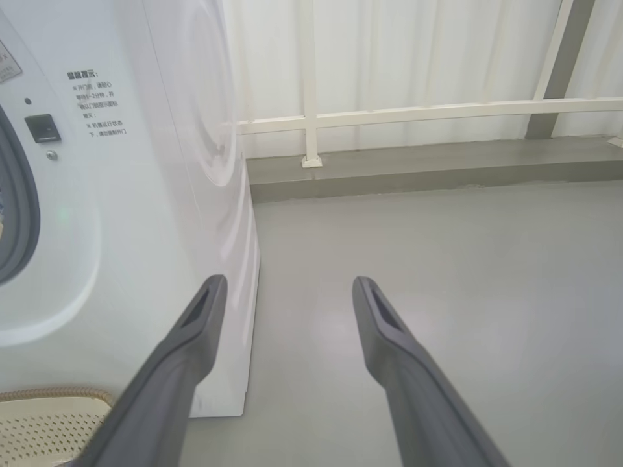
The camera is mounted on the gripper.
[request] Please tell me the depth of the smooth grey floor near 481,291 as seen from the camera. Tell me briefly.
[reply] The smooth grey floor near 481,291 sits 72.9 cm from the camera.
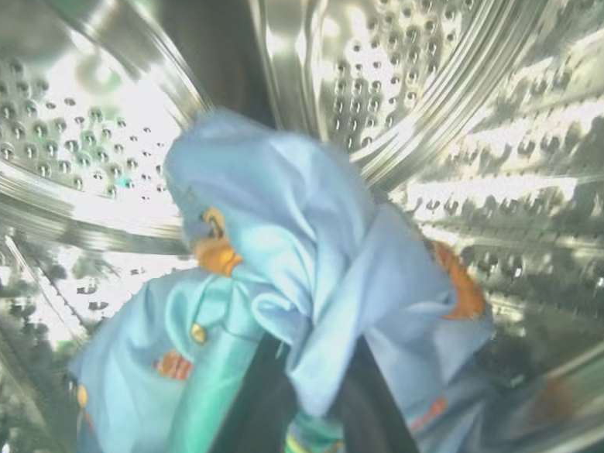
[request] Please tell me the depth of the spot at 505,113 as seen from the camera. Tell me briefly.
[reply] The spot at 505,113 sits 28.7 cm from the camera.
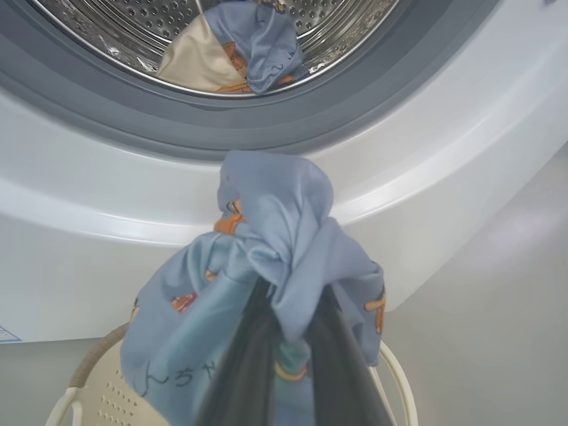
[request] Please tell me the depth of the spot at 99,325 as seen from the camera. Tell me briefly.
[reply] The spot at 99,325 sits 33.2 cm from the camera.
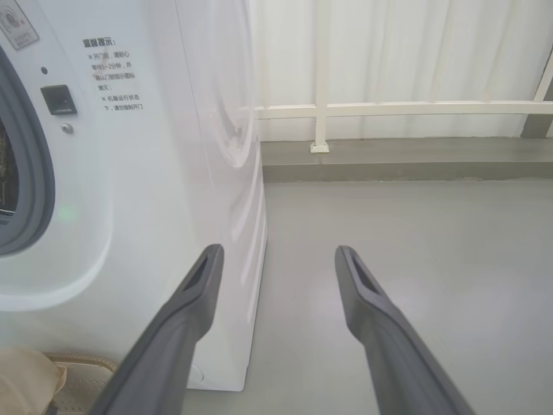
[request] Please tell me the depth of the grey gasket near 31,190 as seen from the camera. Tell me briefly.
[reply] The grey gasket near 31,190 sits 26.5 cm from the camera.
